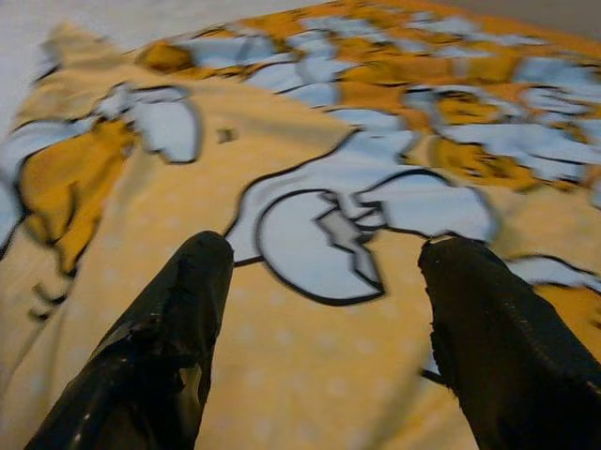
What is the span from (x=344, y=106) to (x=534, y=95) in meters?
0.351

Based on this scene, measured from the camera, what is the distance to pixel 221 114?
1.358ft

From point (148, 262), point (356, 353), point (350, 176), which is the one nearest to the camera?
point (356, 353)

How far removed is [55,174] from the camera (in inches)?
12.95

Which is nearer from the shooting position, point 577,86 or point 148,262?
point 148,262

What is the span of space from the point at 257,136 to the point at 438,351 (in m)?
0.335

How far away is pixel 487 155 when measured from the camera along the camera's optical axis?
43.9 centimetres

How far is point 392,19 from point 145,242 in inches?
35.87

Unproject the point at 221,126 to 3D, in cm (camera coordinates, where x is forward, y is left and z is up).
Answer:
(40.0, 8.2, 10.0)

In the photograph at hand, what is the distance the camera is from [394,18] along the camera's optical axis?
0.962m

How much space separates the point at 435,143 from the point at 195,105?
27.9 centimetres

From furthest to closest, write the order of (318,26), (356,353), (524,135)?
(318,26)
(524,135)
(356,353)

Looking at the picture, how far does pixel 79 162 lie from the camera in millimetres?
339

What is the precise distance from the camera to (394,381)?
23.0cm

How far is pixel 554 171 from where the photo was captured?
1.401ft

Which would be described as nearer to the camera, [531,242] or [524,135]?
[531,242]

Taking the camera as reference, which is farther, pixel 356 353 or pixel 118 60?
pixel 118 60

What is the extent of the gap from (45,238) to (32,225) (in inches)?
0.76

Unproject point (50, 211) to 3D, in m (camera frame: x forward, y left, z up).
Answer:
(0.311, 0.204, 0.008)

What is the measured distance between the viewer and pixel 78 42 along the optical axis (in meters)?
0.499

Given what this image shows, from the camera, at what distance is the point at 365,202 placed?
1.087 ft

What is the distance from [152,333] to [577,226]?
405 mm

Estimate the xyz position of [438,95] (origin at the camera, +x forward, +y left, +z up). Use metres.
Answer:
(0.582, -0.214, 0.194)
